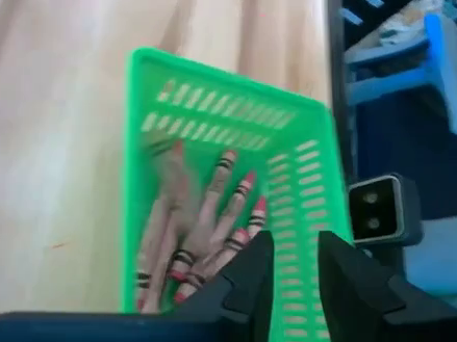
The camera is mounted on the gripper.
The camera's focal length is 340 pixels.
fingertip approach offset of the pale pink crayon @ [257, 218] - 9 cm
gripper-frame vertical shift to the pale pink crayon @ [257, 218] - 3 cm down
